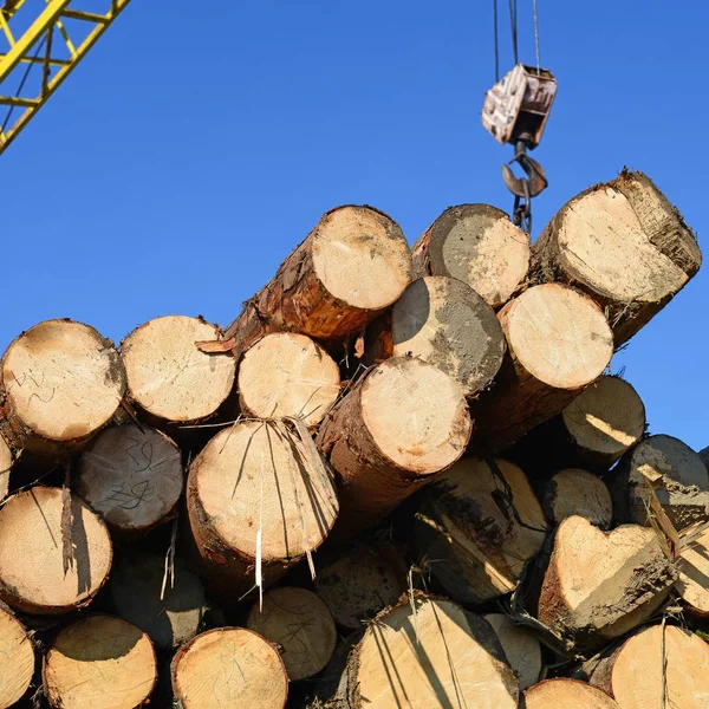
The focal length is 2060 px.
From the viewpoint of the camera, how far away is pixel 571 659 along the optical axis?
1025 centimetres

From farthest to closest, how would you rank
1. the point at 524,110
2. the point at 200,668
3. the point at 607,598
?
1. the point at 524,110
2. the point at 607,598
3. the point at 200,668

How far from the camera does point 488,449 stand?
10.6 metres

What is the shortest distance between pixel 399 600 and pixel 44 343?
1976mm

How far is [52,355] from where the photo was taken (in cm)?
859

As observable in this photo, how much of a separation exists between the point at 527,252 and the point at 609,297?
560 mm

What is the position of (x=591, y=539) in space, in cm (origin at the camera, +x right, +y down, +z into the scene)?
(118, 92, 1026)

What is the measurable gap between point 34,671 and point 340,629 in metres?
1.92

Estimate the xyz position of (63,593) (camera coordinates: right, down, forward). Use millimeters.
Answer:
(-1165, 957, 8258)

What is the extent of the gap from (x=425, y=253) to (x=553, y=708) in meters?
2.55

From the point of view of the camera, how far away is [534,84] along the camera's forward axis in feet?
71.4

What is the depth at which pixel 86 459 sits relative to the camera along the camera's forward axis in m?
8.90

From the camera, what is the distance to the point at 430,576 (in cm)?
1004

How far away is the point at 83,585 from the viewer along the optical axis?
27.3 feet

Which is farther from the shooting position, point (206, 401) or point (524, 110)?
point (524, 110)

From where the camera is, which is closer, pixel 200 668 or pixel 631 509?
pixel 200 668

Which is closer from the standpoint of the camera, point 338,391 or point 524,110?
point 338,391

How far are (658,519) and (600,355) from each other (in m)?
1.04

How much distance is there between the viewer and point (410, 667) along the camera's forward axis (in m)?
9.07

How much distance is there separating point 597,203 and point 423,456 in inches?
119

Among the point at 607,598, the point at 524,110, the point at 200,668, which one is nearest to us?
the point at 200,668

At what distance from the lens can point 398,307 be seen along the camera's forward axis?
982 centimetres

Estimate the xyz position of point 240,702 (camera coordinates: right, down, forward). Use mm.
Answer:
(-466, 1421, 8430)
